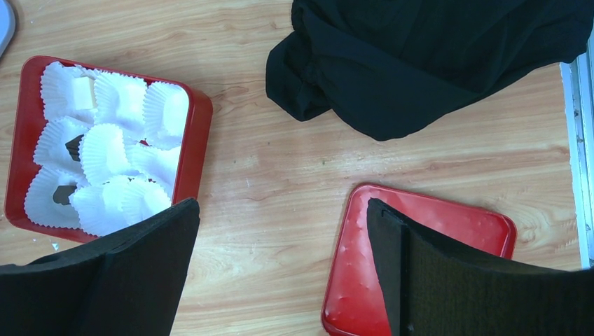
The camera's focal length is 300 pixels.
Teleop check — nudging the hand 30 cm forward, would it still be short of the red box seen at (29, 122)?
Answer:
no
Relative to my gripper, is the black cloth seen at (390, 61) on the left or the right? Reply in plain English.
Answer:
That's right.
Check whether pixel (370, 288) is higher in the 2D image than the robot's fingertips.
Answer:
No.
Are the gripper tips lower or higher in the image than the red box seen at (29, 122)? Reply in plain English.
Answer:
The gripper tips are lower in the image.
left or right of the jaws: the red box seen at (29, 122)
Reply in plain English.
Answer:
Hmm, left.
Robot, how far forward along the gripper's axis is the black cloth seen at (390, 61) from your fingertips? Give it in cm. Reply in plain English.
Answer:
Roughly 15.6 cm.
